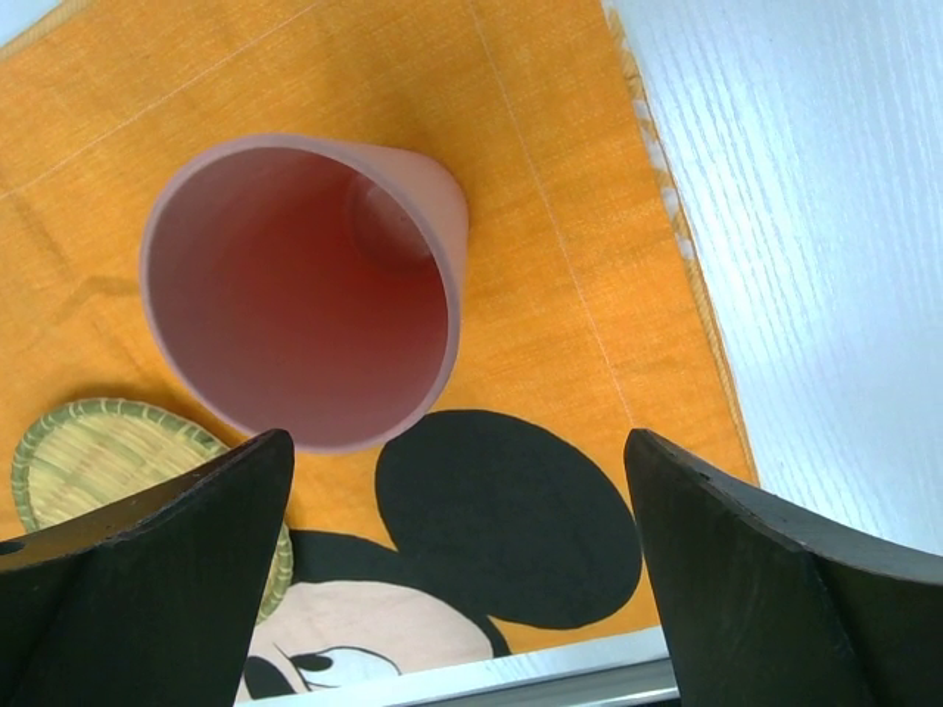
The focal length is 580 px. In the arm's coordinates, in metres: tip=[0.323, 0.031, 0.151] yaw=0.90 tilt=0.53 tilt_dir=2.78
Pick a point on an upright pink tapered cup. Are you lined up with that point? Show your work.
Upright pink tapered cup: at (302, 287)
Going straight down, the gripper lands at: (508, 299)
Error right in the picture ≈ -0.071 m
Error up in the picture ≈ 0.018 m
Picture right, in the arm's axes = (cos(yaw), sin(yaw)) = (cos(0.90), sin(0.90)) = (0.622, 0.783)
Picture up, in the arm's axes = (-sin(yaw), cos(yaw)) = (-0.783, 0.622)
Move = error right × picture right + error up × picture up = -0.071 × (0.622, 0.783) + 0.018 × (-0.783, 0.622) = (-0.058, -0.044) m
Target = tip + move = (0.323, 0.031) + (-0.058, -0.044) = (0.265, -0.013) m
Length of the move = √((-0.058)² + (-0.044)²) = 0.073 m
Lined up (within 0.02 m)? 0.073 ≥ 0.02, so no
